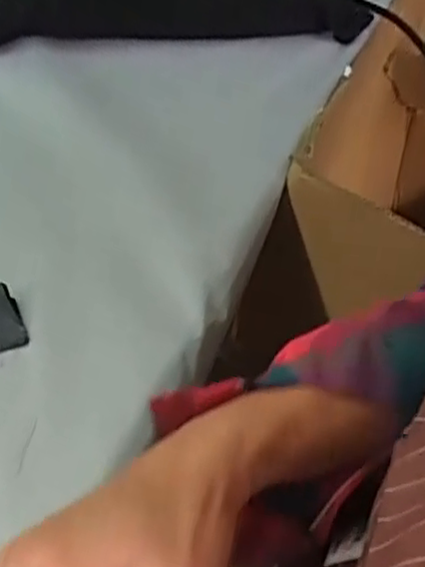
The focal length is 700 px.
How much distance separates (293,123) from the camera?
2.244ft

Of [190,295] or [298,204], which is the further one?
[298,204]

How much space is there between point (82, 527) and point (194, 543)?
37 mm

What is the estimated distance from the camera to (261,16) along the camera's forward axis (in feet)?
1.926

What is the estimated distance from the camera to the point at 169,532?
0.702 feet

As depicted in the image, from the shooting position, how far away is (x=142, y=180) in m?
0.538

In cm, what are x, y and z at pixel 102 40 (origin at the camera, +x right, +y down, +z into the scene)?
(-9.1, -19.2, 62.6)

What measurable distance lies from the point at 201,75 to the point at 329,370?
0.427 m

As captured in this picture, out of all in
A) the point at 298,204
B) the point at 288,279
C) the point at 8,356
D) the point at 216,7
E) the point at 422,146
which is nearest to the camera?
the point at 8,356

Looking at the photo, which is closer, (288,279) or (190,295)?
(190,295)

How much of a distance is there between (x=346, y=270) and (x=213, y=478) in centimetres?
32.4

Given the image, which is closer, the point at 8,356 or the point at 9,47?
the point at 8,356

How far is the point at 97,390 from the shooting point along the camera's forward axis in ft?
1.398

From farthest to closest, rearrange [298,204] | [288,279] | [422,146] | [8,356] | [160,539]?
[422,146], [288,279], [298,204], [8,356], [160,539]

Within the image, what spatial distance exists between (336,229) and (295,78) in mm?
191

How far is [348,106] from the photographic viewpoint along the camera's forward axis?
881 mm

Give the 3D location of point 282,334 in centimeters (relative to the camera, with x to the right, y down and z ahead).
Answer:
(9.4, 7.2, 95.1)

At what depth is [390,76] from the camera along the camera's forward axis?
0.838m

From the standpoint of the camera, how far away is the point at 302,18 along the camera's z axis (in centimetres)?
59.3

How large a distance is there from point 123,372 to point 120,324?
33mm

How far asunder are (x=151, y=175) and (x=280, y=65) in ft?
0.551

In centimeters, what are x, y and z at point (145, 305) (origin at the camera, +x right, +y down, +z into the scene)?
(-4.3, 1.6, 45.4)

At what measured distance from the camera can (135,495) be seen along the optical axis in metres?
0.226
